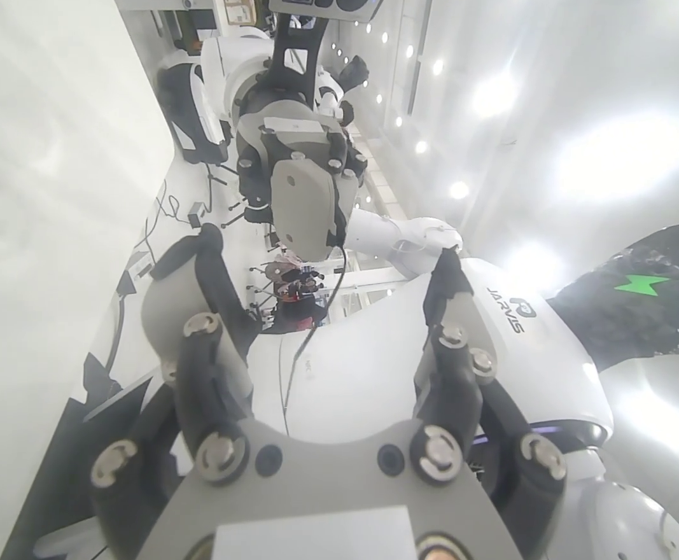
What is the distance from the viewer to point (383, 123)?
5.945 metres

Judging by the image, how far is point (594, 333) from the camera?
44.9 centimetres

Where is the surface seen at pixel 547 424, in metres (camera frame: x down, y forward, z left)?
(0.157, 0.331, -0.231)

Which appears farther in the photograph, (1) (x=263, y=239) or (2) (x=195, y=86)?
(1) (x=263, y=239)

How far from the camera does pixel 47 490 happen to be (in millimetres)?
510

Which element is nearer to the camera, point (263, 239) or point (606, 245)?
point (606, 245)

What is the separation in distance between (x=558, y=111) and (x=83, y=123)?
13.858 ft

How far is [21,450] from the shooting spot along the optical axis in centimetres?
26.7

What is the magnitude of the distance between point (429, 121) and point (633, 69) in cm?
285.9

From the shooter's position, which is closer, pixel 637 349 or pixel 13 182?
pixel 13 182

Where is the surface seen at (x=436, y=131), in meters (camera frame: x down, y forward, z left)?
(-2.615, 4.747, -1.694)

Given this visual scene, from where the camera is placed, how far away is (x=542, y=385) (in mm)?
335

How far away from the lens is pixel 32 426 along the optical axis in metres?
0.276

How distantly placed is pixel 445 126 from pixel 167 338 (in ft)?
17.986

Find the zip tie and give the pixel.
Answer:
[342,277]

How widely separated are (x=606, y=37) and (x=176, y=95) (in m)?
3.856

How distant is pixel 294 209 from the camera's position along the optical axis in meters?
0.151

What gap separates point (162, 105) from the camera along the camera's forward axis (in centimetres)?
201.2
